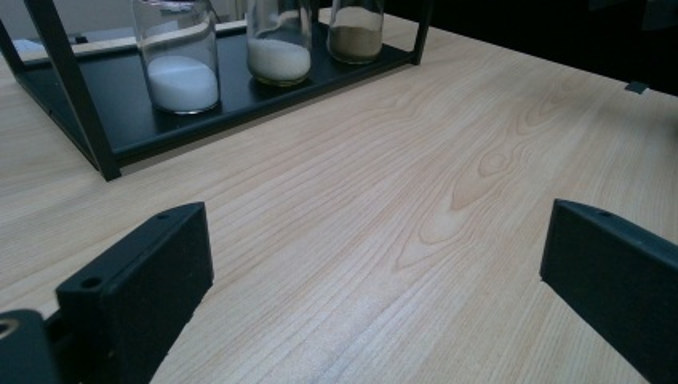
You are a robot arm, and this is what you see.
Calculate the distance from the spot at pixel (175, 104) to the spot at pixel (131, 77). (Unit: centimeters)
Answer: 9.8 cm
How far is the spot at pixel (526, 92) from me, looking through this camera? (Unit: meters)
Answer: 0.488 m
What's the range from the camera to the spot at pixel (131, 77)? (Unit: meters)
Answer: 0.352 m
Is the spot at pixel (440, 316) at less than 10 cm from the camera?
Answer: No
